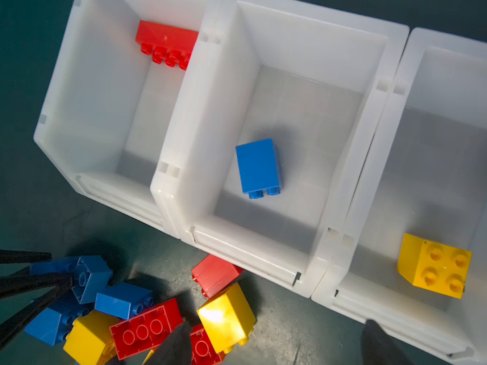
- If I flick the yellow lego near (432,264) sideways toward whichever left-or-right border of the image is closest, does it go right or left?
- right
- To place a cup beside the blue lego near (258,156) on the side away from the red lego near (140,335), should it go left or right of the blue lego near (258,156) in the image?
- right
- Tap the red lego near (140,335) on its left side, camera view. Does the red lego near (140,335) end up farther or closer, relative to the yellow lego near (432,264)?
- closer
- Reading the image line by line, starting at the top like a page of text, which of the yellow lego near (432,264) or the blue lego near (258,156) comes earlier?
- the blue lego
